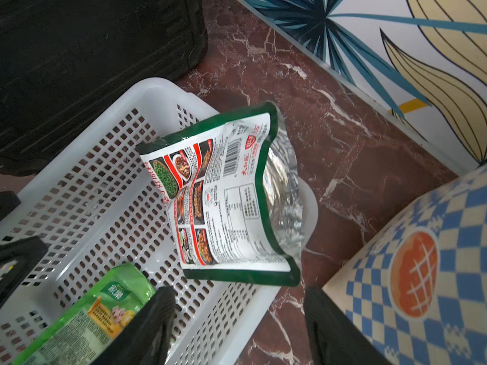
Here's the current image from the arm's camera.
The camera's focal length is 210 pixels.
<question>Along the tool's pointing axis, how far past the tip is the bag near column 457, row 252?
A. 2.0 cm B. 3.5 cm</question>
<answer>A</answer>
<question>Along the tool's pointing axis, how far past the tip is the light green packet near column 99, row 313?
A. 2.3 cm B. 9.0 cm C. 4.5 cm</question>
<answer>B</answer>
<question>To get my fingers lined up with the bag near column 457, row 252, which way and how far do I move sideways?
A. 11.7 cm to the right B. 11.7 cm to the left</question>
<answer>A</answer>
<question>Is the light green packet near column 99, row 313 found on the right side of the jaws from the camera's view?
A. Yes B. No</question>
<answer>B</answer>
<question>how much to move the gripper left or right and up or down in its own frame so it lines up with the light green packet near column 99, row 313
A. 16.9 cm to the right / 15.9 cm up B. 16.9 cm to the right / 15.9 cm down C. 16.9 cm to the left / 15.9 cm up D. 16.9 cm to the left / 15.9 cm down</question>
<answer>D</answer>
